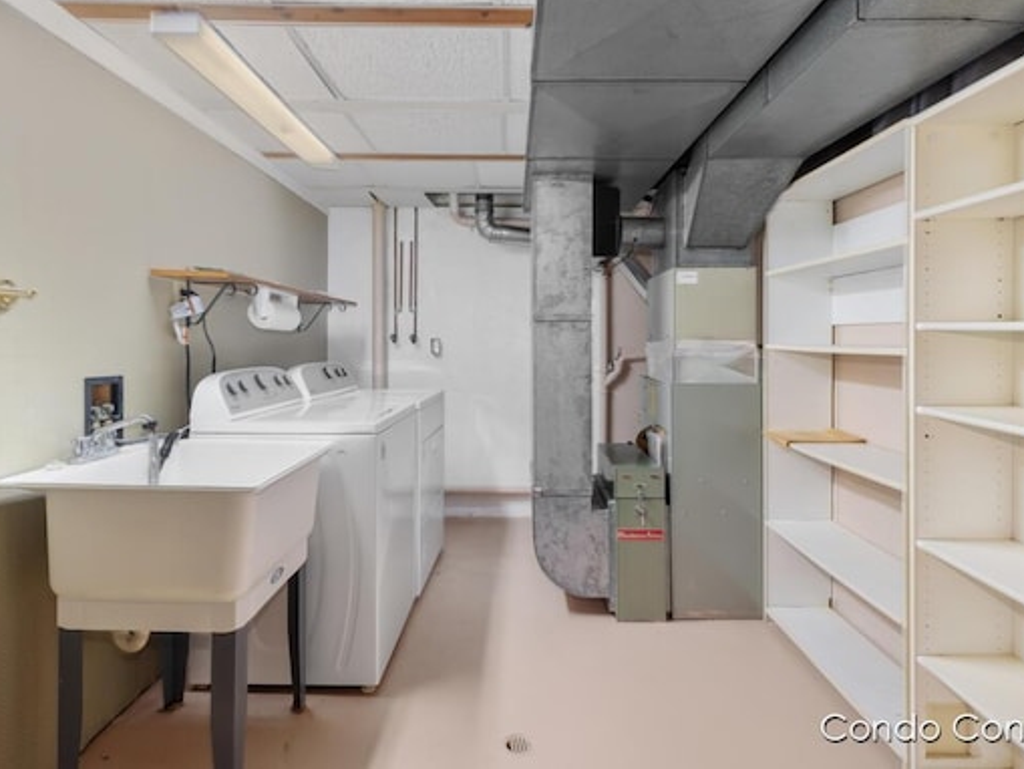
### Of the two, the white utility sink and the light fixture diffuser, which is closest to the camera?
the white utility sink

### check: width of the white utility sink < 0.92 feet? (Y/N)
N

